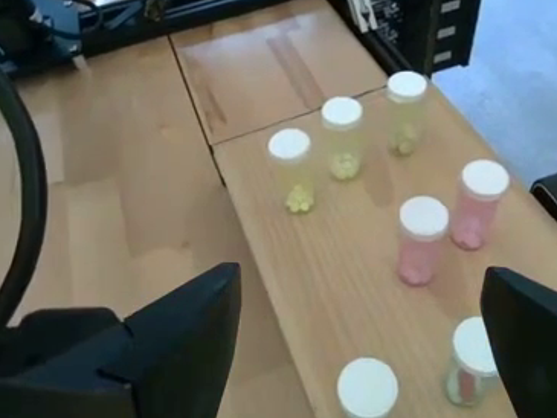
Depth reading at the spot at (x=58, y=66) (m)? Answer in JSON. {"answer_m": 0.599}
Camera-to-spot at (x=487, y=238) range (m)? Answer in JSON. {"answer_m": 0.314}
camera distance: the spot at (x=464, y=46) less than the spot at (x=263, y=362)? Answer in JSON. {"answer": false}
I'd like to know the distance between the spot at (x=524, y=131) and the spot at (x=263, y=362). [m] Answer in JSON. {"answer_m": 1.522}
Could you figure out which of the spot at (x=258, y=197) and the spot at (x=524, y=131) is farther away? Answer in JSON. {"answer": "spot at (x=524, y=131)"}
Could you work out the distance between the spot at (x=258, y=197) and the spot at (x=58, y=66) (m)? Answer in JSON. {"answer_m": 0.370}
